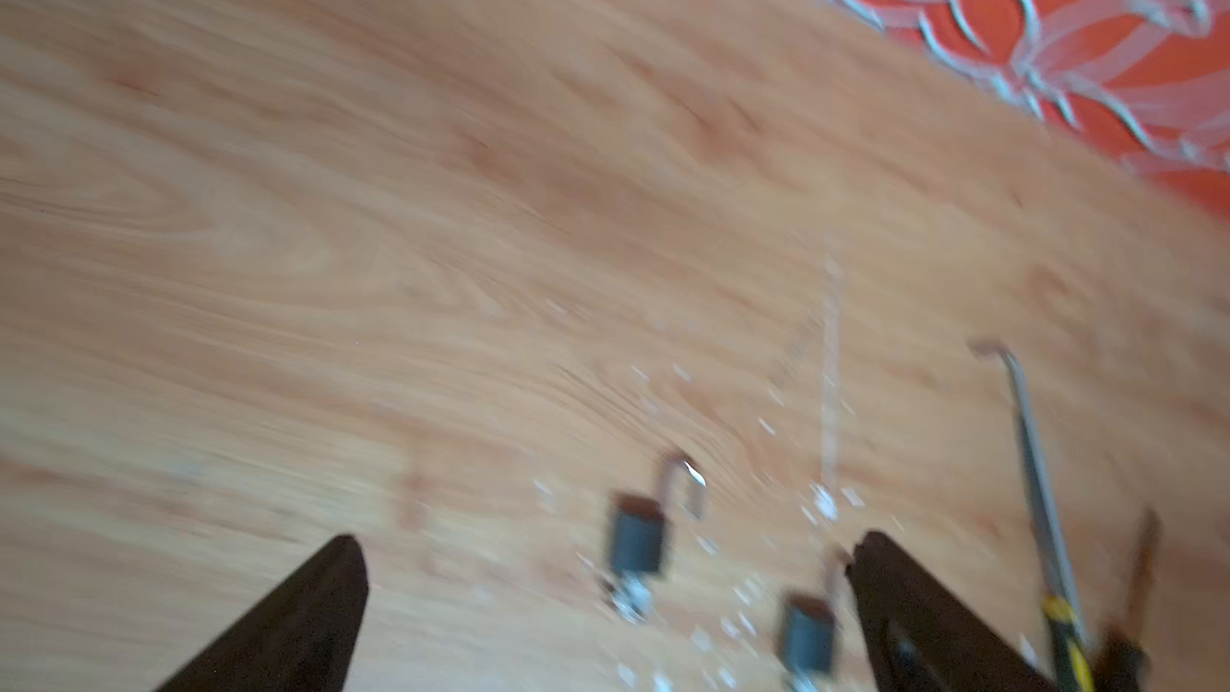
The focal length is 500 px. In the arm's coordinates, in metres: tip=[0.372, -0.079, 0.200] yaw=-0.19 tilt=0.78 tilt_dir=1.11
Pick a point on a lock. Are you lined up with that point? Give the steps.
Lock: pixel (641, 521)
Spot straight below the gripper: (507, 474)
Gap right in the image ≈ 0.072 m
Gap up in the image ≈ -0.024 m
Image right, in the arm's axes = (cos(yaw), sin(yaw)) = (cos(-0.19), sin(-0.19)) = (0.982, -0.189)
Image up, in the arm's axes = (-sin(yaw), cos(yaw)) = (0.189, 0.982)
Move = gap right × image right + gap up × image up = 0.072 × (0.982, -0.189) + (-0.024) × (0.189, 0.982) = (0.066, -0.037) m
Target = tip + move = (0.372, -0.079) + (0.066, -0.037) = (0.438, -0.116) m
Length of the move = √(0.066² + (-0.037)²) = 0.076 m
Lined up (within 0.02 m)? 0.076 ≥ 0.02, so no
